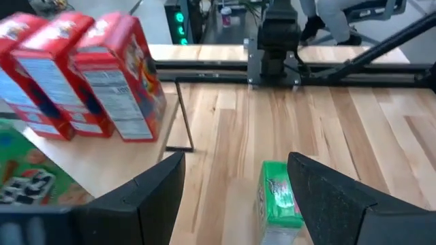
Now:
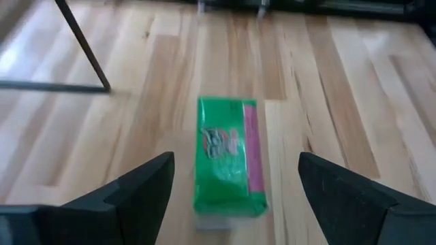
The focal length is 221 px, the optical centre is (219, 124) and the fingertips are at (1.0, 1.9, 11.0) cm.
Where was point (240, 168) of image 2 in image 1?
[290, 202]
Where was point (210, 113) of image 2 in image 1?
[270, 171]
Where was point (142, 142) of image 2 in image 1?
[217, 186]
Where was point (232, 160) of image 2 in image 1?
[286, 197]
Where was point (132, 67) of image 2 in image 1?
[206, 133]
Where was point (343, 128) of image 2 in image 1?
[365, 176]
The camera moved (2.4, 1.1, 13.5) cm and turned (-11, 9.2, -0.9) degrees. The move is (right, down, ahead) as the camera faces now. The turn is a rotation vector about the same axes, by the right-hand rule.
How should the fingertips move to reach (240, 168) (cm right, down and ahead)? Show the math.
Same point in image 1: (290, 202)
Lens distortion: small, but there's too little parallax to triangulate reliably
Depth by eye ≈ 12.4 cm
Right of the camera = (x − centre x) × depth ÷ focal length = (240 − 219) × 12.4 ÷ 221 = 1.2 cm
Down from the camera = (y − centre y) × depth ÷ focal length = (168 − 124) × 12.4 ÷ 221 = 2.5 cm
Offset = (right, down, depth) − fingertips = (1.2, 2.5, 12.4) − (1.0, 1.9, 11.0) = (0.2, 0.6, 1.4) cm
Between the fingers? maybe
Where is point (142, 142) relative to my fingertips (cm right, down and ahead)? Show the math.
Same point in image 1: (217, 186)
Lens distortion: small
With the camera's turn undone = (217, 186) rotated by (11, -9.2, 0.9) degrees = (181, 142)
Parallax in x = 181 − 142 = 39 px
Pixels from centre = 181 − 219 = -38 px
Depth = (focal length × move right − pixels from centre × move ahead) ÷ parallax = (221 × 2.4 − (-38) × 13.5) ÷ 39 = (530.4 − (-513)) ÷ 39 = 1043.4 ÷ 39 = 26.8 cm
Right of the camera = (x − centre x) × depth ÷ focal length = (142 − 219) × 26.8 ÷ 221 = -9.3 cm
Down from the camera = (y − centre y) × depth ÷ focal length = (142 − 124) × 26.8 ÷ 221 = 2.2 cm
Offset = (right, down, depth) − fingertips = (-9.3, 2.2, 26.8) − (1.0, 1.9, 11.0) = (-10.3, 0.3, 15.8) cm
Between the fingers? no
